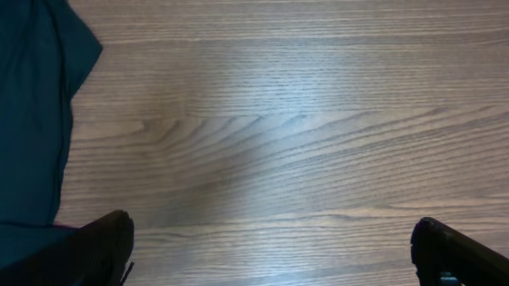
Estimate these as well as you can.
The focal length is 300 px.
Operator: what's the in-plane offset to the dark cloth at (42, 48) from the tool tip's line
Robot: left: 23.3 cm; up: 1.0 cm
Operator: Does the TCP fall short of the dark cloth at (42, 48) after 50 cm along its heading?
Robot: no
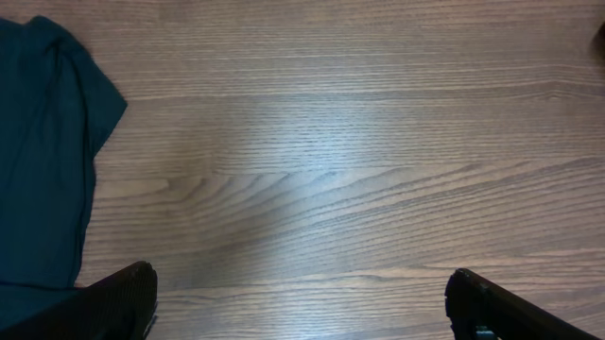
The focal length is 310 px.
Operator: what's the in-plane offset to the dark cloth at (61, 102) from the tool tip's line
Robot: left: 23.7 cm; up: 0.1 cm
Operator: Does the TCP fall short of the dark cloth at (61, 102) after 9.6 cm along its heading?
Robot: yes
